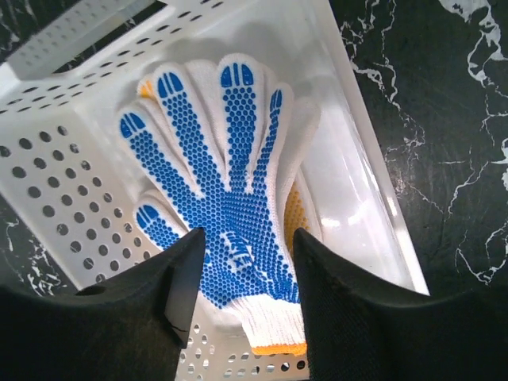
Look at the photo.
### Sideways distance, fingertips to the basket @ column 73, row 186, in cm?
left: 13.0 cm

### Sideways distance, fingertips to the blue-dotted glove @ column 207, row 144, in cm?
left: 2.8 cm

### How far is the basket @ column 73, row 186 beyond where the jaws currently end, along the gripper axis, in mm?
~68 mm

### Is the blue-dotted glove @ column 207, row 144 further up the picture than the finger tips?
yes

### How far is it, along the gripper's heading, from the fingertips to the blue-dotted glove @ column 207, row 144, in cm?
~7.4 cm

